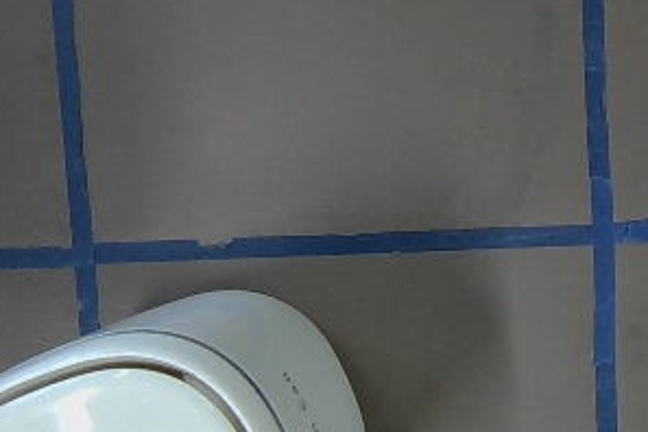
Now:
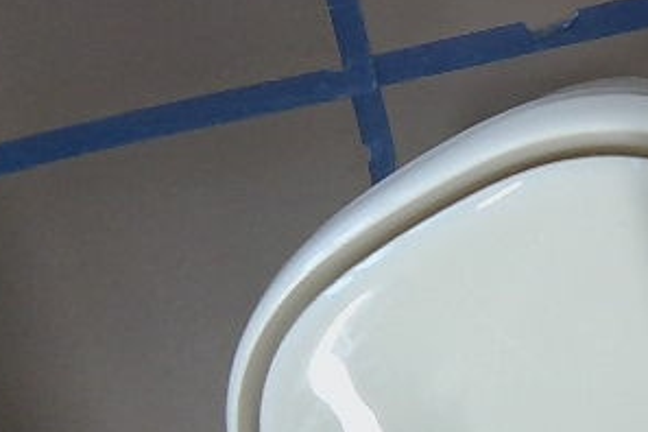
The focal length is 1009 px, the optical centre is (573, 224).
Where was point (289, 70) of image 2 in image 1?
[34, 243]
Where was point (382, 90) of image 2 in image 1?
[96, 266]
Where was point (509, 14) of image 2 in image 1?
[187, 233]
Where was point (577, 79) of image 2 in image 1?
[225, 281]
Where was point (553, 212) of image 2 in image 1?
[110, 396]
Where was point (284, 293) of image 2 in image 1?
out of view
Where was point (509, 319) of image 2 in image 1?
out of view
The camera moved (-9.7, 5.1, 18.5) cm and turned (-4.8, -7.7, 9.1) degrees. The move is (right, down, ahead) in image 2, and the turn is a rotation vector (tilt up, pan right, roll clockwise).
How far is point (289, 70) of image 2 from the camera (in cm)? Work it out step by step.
Match in image 1: (34, 243)
Lens distortion: small
Corrected for the turn = (34, 243) rotated by (4.8, 7.7, -9.1) degrees = (200, 230)
Shift in y = 230 - 70 = 160 px
Pixels from centre = 230 - 224 = 6 px
Depth = (focal length * move down - pixels from centre * move ahead) / shift = (1009 * 5.1 - 6 * 18.5) / 160 = (5145.9 - 111) / 160 = 5034.9 / 160 = 31.5 cm
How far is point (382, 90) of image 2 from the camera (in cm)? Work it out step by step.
Match in image 1: (96, 266)
Lens distortion: small
Corrected for the turn = (96, 266) rotated by (4.8, 7.7, -9.1) degrees = (259, 242)
Shift in y = 242 - 90 = 152 px
Pixels from centre = 242 - 224 = 18 px
Depth = (focal length * move down - pixels from centre * move ahead) / shift = (1009 * 5.1 - 18 * 18.5) / 152 = (5145.9 - 333) / 152 = 4812.9 / 152 = 31.7 cm
